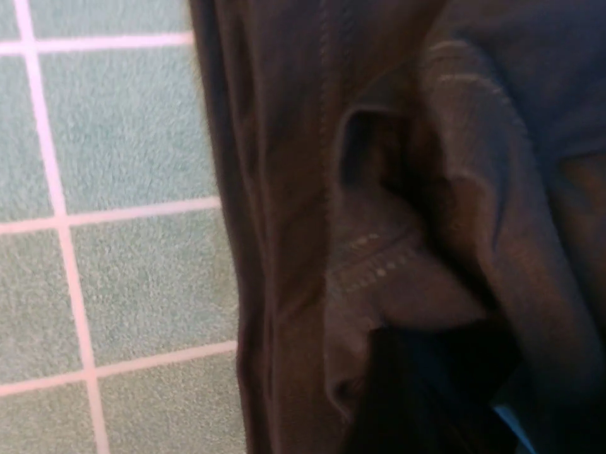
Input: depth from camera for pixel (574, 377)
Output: about 10.3 centimeters
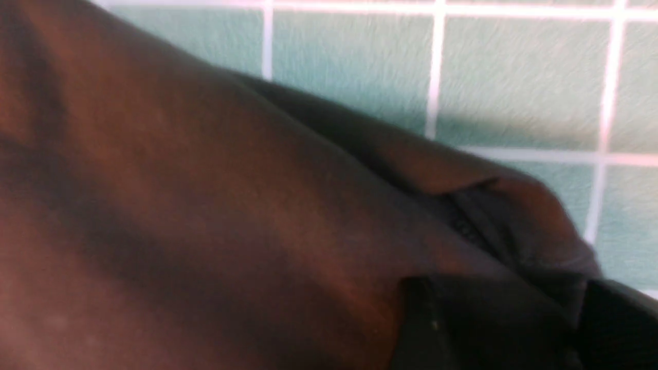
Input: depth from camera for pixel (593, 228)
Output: about 13.1 centimeters
